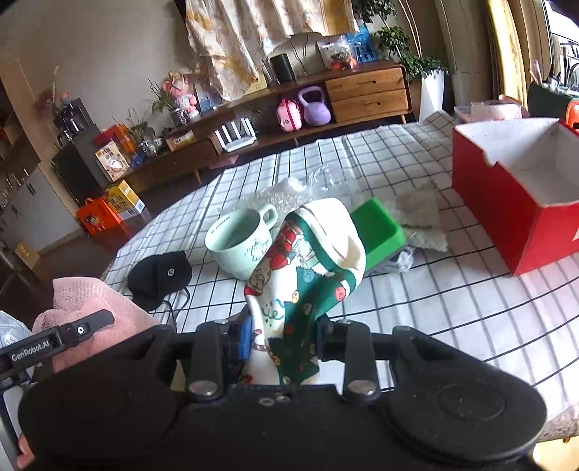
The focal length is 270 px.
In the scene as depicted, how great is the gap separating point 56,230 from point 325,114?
320.8cm

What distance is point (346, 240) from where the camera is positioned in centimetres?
12.2

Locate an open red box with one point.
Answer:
(518, 196)

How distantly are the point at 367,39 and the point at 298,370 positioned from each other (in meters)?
1.989

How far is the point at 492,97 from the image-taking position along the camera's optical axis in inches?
44.01

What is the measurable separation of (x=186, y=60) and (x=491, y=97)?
2.112 meters

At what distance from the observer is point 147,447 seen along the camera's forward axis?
3.6cm

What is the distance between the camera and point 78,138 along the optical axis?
1689 millimetres

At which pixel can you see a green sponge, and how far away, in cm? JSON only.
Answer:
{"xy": [380, 232], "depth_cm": 26.6}

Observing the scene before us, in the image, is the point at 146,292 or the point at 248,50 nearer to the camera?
the point at 146,292

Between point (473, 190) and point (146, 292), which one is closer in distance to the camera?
point (473, 190)

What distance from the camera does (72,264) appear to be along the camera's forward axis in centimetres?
198.9

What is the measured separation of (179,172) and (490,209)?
199.1 centimetres

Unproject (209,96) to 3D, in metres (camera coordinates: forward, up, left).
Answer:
(1.713, 1.098, 0.545)

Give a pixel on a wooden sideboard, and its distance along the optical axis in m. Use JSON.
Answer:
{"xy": [366, 94], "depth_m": 1.389}

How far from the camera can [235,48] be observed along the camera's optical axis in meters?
1.399

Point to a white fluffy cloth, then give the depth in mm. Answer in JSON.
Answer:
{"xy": [420, 217], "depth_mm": 303}

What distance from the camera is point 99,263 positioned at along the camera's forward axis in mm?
1754

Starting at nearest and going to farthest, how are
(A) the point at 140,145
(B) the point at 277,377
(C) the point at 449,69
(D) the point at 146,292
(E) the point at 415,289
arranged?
1. (B) the point at 277,377
2. (E) the point at 415,289
3. (D) the point at 146,292
4. (C) the point at 449,69
5. (A) the point at 140,145

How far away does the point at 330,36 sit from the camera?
1372 mm

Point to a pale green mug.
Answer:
(242,239)

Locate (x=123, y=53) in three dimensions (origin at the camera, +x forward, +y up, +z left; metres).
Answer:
(1.439, 1.537, 1.278)
